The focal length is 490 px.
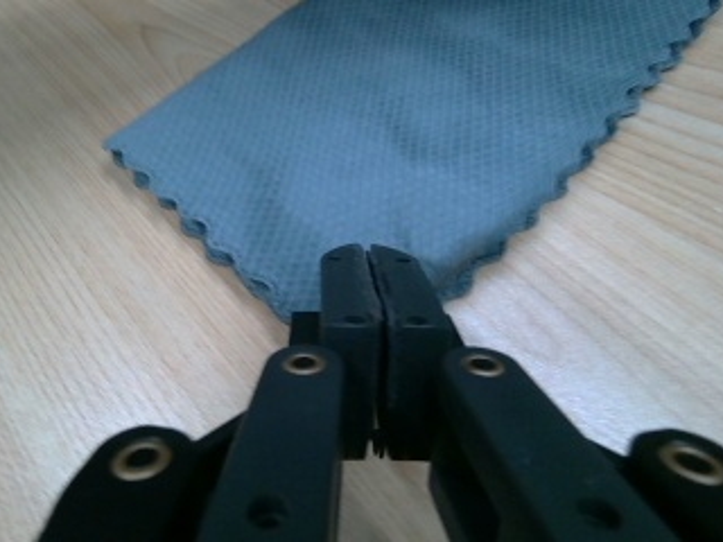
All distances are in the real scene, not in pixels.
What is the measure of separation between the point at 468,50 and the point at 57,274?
14.9 cm

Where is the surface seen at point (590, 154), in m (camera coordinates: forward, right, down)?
(0.143, 0.064, -0.033)

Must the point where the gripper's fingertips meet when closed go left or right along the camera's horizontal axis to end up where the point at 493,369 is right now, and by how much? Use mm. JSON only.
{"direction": "right", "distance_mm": 19}

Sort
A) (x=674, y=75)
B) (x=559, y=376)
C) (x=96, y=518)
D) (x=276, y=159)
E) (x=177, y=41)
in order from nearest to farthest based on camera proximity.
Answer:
(x=96, y=518) → (x=559, y=376) → (x=276, y=159) → (x=674, y=75) → (x=177, y=41)

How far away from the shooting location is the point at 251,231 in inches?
4.61

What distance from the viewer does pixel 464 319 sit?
0.12 m

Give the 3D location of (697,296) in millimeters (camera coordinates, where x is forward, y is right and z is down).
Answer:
(119, 77, 6)

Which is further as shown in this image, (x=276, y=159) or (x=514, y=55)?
(x=514, y=55)

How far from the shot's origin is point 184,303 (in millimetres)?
126

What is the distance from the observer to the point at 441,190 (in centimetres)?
12.3

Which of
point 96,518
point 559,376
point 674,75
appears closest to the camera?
point 96,518

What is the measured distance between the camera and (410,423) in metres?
0.08

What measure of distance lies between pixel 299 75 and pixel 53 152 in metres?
0.09

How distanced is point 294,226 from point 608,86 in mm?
111

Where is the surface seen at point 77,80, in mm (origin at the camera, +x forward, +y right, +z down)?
(183, -111, -75)

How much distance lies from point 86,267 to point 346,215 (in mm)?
77

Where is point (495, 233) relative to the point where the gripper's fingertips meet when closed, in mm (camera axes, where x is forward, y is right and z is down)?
(15, 34, -16)

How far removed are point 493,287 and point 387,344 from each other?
0.05 m

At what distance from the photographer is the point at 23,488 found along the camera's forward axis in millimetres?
102

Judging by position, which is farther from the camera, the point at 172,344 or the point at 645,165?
the point at 645,165

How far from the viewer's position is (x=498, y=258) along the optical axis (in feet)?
0.42

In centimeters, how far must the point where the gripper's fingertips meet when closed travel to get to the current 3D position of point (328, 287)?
2.7

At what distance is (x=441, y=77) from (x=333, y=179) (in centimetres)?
6.1

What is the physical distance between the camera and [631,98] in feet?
0.51

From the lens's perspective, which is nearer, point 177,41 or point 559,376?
point 559,376

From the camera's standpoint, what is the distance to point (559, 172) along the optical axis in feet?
0.46

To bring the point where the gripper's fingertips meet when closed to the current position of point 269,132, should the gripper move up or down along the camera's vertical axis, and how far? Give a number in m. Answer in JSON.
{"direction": "up", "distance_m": 0.047}
